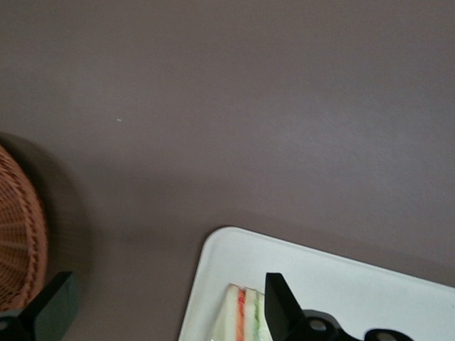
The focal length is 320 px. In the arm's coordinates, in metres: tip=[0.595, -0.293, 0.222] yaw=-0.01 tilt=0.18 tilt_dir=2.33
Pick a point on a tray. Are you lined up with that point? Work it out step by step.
Tray: at (344, 280)
Spot straight below the gripper: (209, 211)
Offset right in the image ≈ 0.153 m
Offset up in the image ≈ -0.078 m
Image right, in the arm's axes = (cos(yaw), sin(yaw)) = (cos(-0.01), sin(-0.01)) = (1.000, -0.010)
Image up, in the arm's axes = (-sin(yaw), cos(yaw)) = (0.010, 1.000)
Move = offset right × image right + offset up × image up = 0.153 × (1.000, -0.010) + (-0.078) × (0.010, 1.000) = (0.152, -0.080) m
Target = tip + move = (0.595, -0.293) + (0.152, -0.080) = (0.747, -0.373) m
Length of the move = √(0.152² + (-0.080)²) = 0.172 m
Lined up (within 0.02 m)? 0.172 ≥ 0.02, so no
